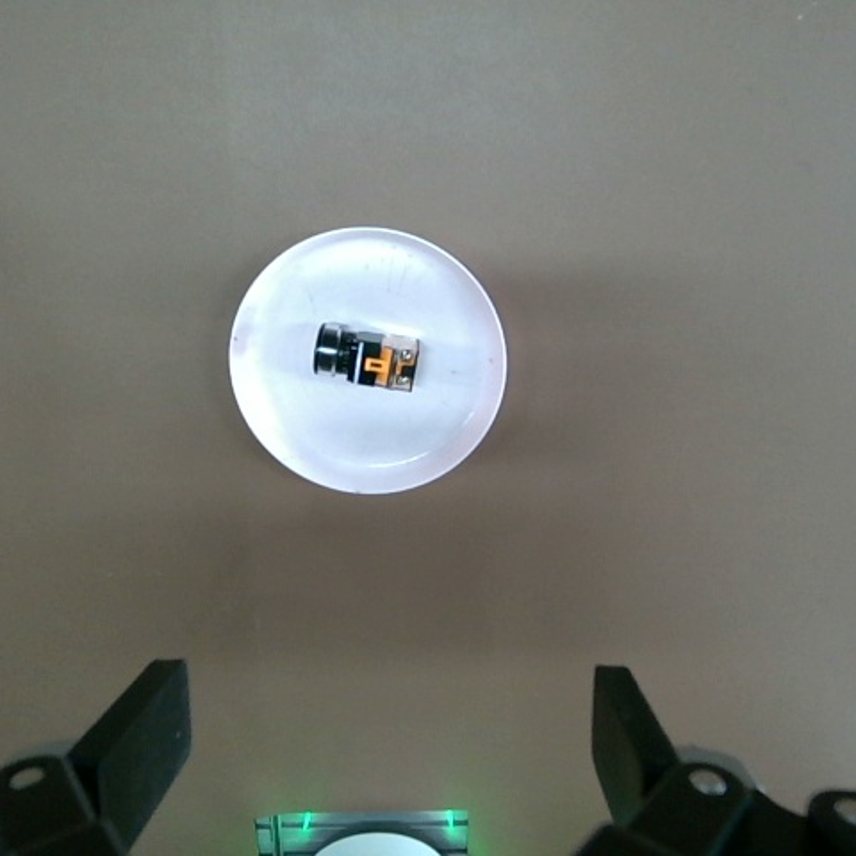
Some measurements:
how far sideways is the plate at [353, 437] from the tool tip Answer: left by 0.050 m
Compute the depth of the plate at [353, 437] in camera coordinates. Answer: 0.500 m
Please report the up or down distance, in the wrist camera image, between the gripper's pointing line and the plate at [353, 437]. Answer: up by 0.016 m
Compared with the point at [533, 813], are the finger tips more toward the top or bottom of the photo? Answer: top
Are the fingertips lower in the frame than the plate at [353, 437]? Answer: yes
